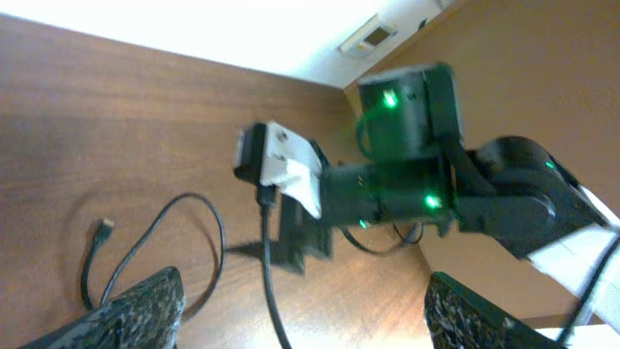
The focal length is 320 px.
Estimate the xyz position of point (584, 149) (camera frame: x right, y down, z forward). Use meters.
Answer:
(0.629, -0.058, 0.714)

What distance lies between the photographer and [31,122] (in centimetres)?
36.4

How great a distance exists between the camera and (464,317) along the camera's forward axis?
0.075 metres

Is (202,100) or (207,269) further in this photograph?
(202,100)

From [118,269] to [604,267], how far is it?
1.483 feet

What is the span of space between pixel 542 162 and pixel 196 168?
0.448 metres

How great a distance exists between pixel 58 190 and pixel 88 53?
22.2 cm

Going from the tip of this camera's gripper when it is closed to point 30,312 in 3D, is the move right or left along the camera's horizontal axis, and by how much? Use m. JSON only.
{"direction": "left", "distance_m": 0.265}

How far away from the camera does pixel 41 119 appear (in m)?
0.373

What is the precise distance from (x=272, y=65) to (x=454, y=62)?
507 millimetres

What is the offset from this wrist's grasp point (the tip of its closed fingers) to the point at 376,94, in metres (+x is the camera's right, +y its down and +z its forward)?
(0.047, -0.091, 0.127)

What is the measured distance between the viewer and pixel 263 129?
22.9cm

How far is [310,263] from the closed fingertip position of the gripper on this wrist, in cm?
51.8

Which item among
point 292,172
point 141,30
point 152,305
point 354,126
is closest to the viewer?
point 152,305

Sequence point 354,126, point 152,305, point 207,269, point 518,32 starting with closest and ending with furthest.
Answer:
point 152,305 < point 207,269 < point 518,32 < point 354,126

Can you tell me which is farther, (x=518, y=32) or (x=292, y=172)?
(x=518, y=32)

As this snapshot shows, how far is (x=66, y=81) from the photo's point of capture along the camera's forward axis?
0.413 meters

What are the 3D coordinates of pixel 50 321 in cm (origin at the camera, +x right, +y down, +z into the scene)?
(-25.3, 14.2, 30.4)

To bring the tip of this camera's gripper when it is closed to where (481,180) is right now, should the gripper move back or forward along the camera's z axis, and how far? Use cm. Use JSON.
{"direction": "forward", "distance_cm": 11.3}

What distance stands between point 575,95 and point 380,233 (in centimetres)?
55.5

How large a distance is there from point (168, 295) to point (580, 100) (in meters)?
0.928

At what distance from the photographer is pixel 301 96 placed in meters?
0.852

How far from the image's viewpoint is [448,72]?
0.207 m

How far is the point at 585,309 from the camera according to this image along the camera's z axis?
0.223 metres

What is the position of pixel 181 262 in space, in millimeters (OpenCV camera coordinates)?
(-173, 117, 421)

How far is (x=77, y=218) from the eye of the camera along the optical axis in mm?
355

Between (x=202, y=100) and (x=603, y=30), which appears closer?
(x=202, y=100)
